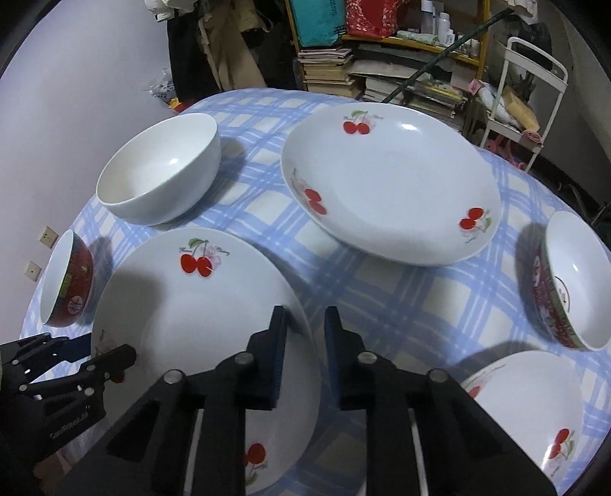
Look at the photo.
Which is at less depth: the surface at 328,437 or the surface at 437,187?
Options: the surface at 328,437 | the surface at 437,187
the surface at 328,437
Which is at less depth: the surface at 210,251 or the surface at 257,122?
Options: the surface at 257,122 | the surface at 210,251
the surface at 210,251
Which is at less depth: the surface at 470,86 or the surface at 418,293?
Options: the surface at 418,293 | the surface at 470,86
the surface at 418,293
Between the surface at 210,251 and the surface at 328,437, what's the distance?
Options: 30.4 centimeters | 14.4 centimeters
14.4 centimeters
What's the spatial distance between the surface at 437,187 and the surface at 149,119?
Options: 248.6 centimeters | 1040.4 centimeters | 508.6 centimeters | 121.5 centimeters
121.5 centimeters
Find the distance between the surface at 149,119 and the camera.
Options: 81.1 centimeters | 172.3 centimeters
81.1 centimeters
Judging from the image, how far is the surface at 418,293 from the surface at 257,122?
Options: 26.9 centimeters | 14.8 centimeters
26.9 centimeters
